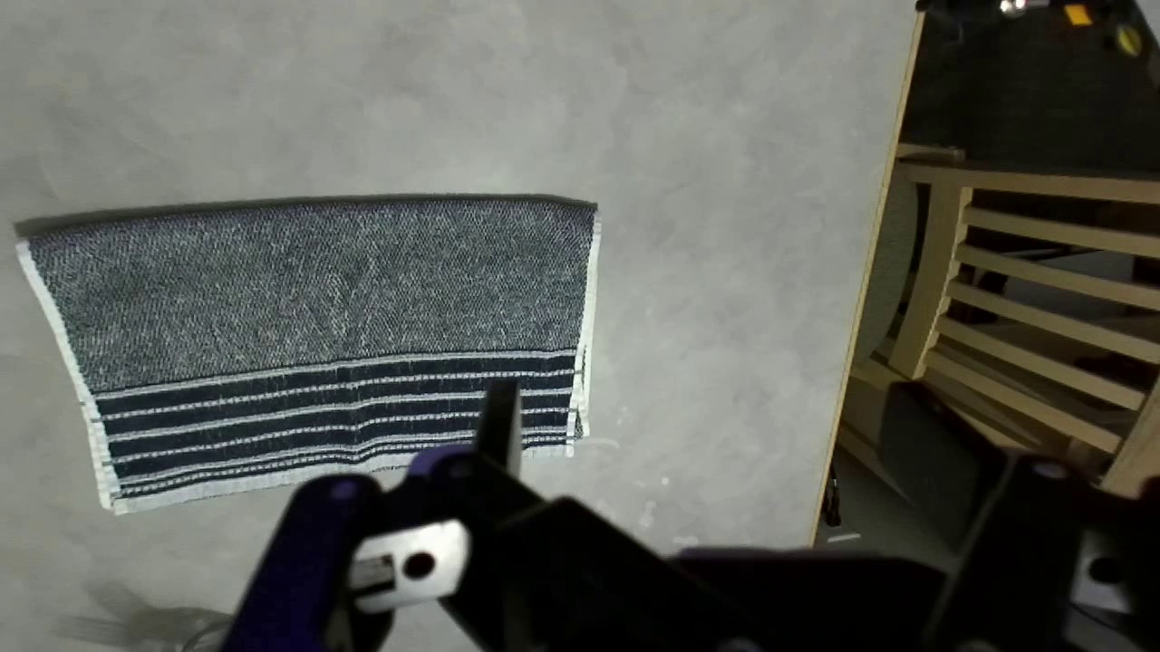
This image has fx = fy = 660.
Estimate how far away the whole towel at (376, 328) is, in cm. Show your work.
Actual span ≈ 41.6 cm
Edge pixels: (67, 368), (593, 301)
Span in the image = √((593 − 67)² + (368 − 301)²) = 530 px
Depth = focal length × actual span ÷ span in the image = 660 × 41.6 ÷ 530 = 51.8 cm
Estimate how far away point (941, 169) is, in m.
0.97
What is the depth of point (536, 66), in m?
0.52
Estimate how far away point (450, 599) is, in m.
0.12
